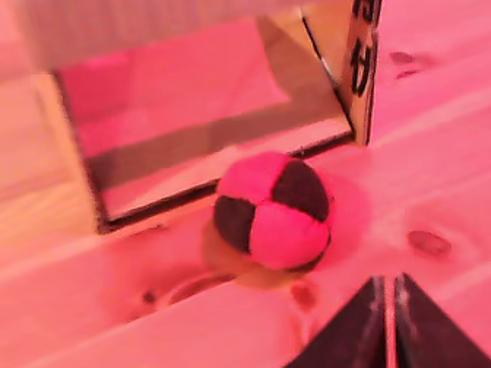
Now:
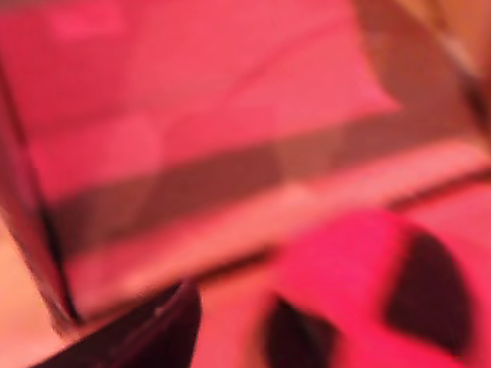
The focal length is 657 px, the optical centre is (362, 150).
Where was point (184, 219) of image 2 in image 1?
[167, 168]
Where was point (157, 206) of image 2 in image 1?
[150, 161]
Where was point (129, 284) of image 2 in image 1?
[138, 201]
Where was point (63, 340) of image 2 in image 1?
[100, 236]
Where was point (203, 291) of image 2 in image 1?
[180, 205]
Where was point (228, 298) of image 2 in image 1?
[195, 208]
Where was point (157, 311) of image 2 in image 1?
on the gripper
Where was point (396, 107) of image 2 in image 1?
[294, 100]
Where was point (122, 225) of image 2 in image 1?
[130, 172]
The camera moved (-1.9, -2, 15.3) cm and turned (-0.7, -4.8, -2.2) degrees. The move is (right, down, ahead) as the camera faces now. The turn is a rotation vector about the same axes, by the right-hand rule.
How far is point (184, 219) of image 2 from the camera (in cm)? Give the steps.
Same point in image 1: (167, 168)
Lens distortion: small
Corrected for the turn = (167, 168) rotated by (0.7, 4.8, 2.2) degrees = (225, 153)
Parallax in y = 153 - 219 = -66 px
Pixels from centre = 153 - 150 = 3 px
Depth = (focal length × move down - pixels from centre × move ahead) / parallax = (657 × (-2) - 3 × 15.3) / (-66) = (-1314 - 45.9) / (-66) = -1359.9 / (-66) = 20.6 cm
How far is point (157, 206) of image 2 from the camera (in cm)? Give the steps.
Same point in image 1: (150, 161)
Lens distortion: small
Corrected for the turn = (150, 161) rotated by (0.7, 4.8, 2.2) degrees = (209, 146)
Parallax in y = 146 - 206 = -60 px
Pixels from centre = 146 - 150 = -4 px
Depth = (focal length × move down - pixels from centre × move ahead) / parallax = (657 × (-2) - (-4) × 15.3) / (-60) = (-1314 - (-61.2)) / (-60) = -1252.8 / (-60) = 20.9 cm
